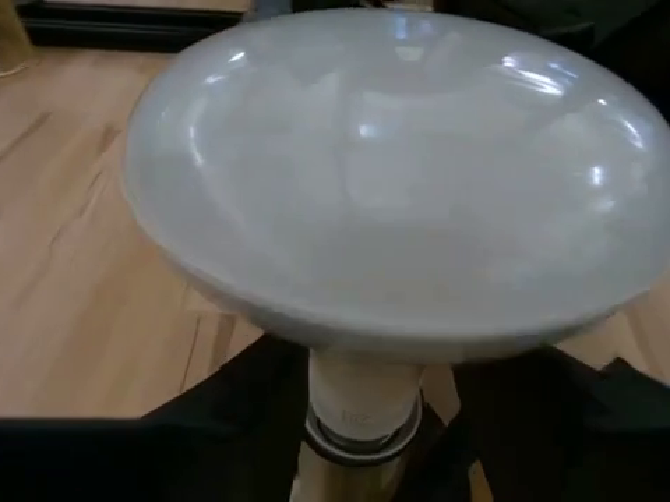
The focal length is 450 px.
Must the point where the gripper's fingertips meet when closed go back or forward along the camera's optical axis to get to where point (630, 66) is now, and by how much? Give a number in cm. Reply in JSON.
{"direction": "forward", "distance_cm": 2.9}

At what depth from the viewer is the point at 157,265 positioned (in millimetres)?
292

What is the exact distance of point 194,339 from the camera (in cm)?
25.3

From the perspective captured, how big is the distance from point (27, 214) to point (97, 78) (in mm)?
211

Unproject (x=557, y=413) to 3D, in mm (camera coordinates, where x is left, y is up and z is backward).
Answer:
(-31, -23, -62)

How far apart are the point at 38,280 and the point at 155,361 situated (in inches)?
4.09

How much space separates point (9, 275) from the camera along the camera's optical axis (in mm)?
283

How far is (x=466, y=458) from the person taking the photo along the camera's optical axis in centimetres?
15.8

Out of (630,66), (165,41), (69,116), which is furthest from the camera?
(165,41)

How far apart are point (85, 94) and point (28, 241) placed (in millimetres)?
210

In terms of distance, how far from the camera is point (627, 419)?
0.057 m

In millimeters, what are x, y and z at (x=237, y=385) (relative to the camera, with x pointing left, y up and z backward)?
(14, -20, -68)

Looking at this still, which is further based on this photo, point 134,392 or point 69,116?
point 69,116

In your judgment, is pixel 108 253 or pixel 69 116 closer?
pixel 108 253

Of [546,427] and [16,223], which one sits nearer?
[546,427]

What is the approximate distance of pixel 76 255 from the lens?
296 mm

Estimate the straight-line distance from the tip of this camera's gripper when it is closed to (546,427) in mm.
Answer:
49

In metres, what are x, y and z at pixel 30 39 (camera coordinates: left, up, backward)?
(0.343, 0.238, -0.510)

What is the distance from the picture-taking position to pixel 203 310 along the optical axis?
26.8 centimetres

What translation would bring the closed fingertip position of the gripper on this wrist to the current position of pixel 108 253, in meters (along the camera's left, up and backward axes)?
(0.161, 0.019, -0.189)

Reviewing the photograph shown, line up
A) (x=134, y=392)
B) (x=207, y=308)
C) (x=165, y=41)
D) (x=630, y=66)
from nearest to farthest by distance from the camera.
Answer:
(x=630, y=66) → (x=134, y=392) → (x=207, y=308) → (x=165, y=41)

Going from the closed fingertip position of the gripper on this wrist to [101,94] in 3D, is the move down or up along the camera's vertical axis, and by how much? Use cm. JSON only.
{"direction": "up", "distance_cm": 17.5}

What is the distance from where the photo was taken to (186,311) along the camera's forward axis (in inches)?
10.50

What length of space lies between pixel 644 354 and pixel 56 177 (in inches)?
16.61

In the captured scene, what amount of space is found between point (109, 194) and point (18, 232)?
0.064 m

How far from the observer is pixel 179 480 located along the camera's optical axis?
0.038 metres

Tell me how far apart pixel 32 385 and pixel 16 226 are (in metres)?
0.136
